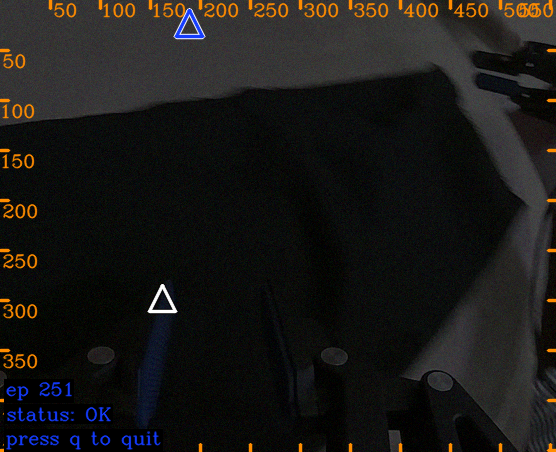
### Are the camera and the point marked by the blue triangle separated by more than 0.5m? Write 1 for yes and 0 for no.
0

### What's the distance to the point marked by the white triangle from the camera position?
about 0.103m

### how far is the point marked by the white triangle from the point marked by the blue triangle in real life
about 0.215m

